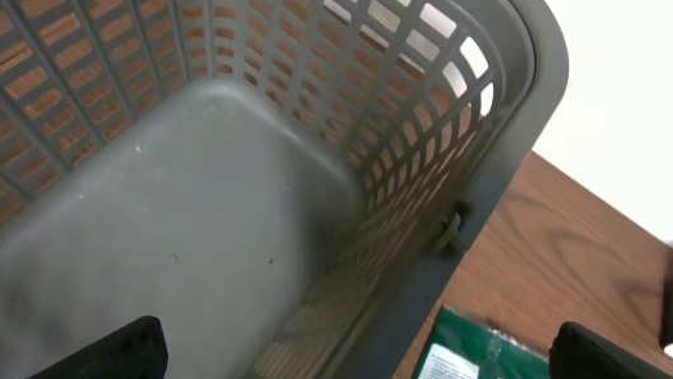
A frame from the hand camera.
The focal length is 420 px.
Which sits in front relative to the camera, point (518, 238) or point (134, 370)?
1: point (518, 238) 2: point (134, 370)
2
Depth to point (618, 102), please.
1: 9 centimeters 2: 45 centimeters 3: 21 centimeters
2
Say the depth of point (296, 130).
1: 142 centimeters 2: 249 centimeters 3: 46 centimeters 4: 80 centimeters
3
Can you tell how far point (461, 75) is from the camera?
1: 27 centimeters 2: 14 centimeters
1
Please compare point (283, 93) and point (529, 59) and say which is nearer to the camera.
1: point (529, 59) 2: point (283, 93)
1
